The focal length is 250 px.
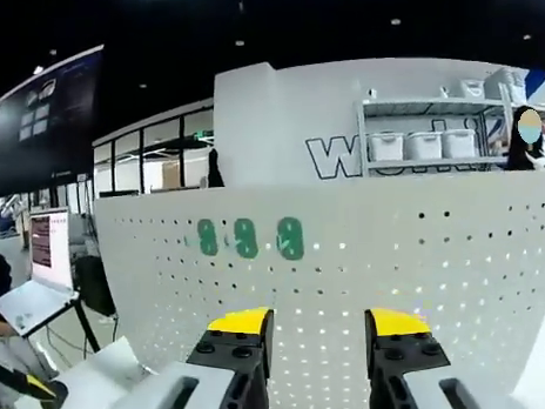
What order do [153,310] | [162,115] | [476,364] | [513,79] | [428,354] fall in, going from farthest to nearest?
1. [162,115]
2. [513,79]
3. [153,310]
4. [476,364]
5. [428,354]

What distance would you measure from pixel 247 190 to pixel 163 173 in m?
4.27

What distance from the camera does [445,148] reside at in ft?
5.84

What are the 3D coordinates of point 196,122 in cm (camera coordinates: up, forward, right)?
(127.2, 370.4, -124.7)

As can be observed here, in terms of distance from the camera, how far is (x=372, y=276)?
0.22 metres

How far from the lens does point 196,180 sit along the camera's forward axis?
12.412 ft

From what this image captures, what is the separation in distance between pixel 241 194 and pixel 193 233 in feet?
0.28

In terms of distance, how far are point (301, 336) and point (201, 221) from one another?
17.8cm

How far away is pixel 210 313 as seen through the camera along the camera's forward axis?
30.4cm

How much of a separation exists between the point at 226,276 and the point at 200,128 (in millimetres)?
3803

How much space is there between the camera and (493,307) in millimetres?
174

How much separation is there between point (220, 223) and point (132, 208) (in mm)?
170

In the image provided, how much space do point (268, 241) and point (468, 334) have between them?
25.6 centimetres

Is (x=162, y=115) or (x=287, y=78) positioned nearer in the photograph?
(x=287, y=78)

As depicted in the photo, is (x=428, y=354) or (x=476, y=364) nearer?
(x=428, y=354)

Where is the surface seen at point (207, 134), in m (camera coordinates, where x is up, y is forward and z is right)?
(1.059, 3.665, -1.036)

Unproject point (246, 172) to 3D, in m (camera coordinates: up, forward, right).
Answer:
(0.361, 2.789, -0.302)

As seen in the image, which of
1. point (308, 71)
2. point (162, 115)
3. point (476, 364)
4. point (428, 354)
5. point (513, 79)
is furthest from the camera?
point (162, 115)

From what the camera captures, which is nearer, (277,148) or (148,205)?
(148,205)

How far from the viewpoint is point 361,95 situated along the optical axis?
1916 mm

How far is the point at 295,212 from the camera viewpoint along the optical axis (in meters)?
0.24

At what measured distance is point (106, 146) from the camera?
445.0cm

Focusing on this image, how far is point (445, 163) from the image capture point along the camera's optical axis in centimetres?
178.4
